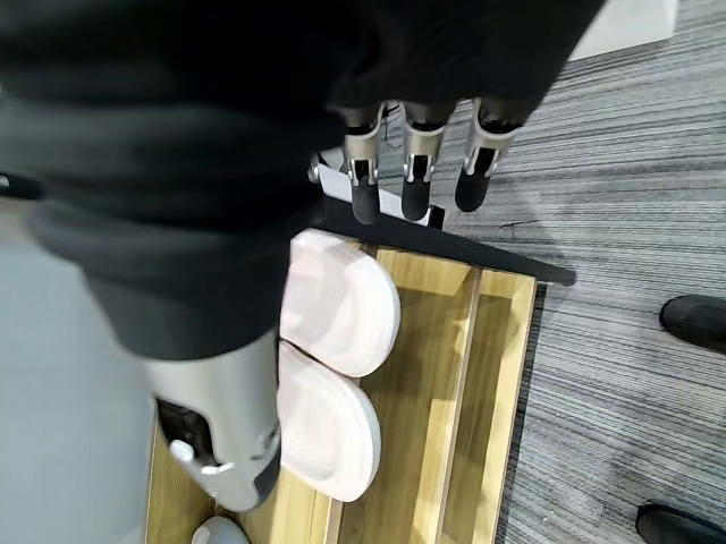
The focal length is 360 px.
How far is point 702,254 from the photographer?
1.551ft

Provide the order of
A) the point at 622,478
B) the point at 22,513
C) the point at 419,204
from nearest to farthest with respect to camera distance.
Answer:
the point at 419,204 < the point at 22,513 < the point at 622,478

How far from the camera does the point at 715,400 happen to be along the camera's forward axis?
0.454 m

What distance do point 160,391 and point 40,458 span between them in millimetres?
401

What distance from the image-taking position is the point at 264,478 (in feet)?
0.241

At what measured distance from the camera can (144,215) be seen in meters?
0.042

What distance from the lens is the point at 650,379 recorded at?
50.3 cm

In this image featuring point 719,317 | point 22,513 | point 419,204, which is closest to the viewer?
point 419,204

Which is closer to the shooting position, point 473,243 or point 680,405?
point 473,243

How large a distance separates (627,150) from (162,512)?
0.785m

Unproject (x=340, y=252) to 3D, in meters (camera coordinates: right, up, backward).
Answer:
(-0.004, 0.029, -0.277)

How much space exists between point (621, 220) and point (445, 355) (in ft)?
1.231

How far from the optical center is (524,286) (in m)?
0.537

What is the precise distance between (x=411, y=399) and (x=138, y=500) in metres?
0.327

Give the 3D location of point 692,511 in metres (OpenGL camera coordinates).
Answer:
(0.462, -0.297, -0.460)

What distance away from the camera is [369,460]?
0.739 ft

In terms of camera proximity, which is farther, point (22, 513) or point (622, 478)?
point (622, 478)

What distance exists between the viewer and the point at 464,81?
2.77 inches

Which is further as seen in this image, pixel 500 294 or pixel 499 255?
pixel 500 294

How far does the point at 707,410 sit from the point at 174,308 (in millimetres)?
665

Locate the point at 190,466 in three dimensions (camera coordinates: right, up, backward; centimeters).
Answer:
(-2.9, -3.2, -6.5)

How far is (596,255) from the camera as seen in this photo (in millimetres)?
557

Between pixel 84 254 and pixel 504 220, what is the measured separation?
0.708 metres
